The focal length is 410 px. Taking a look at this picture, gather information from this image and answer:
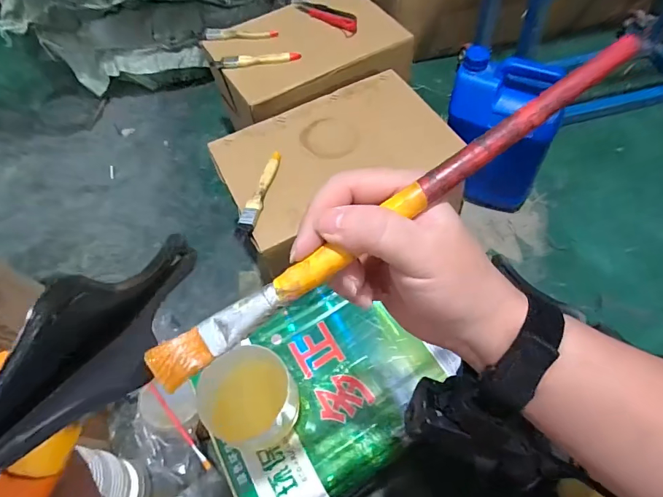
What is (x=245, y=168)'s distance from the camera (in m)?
0.653

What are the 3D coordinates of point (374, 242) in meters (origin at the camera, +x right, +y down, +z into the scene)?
(0.019, -0.003, 0.181)

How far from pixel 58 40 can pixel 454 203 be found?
109.8cm

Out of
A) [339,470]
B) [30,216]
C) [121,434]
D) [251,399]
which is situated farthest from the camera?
[30,216]

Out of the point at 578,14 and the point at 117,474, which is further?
the point at 578,14

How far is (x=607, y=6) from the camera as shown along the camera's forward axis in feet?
3.473

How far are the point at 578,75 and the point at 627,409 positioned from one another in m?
0.169

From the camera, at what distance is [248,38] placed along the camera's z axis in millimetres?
829

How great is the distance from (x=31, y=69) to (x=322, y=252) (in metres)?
1.446

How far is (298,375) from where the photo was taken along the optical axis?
0.492 meters

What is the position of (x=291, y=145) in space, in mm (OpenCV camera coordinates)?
(-61, -164, 666)

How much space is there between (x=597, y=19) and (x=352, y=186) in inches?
51.28

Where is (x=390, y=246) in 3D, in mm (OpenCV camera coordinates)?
(26, -1, 180)

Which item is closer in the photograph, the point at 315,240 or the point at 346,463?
the point at 315,240

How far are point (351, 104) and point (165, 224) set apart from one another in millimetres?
499

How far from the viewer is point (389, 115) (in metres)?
0.667

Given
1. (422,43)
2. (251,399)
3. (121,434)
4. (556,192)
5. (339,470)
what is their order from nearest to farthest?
(339,470) < (251,399) < (121,434) < (556,192) < (422,43)

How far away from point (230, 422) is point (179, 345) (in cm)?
33.2

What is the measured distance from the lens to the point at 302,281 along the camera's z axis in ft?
0.649

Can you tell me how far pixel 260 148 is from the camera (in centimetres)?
66.8

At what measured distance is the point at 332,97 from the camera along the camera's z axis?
71.7cm

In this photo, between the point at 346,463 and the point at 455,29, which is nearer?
the point at 346,463

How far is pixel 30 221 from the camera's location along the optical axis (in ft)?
3.080
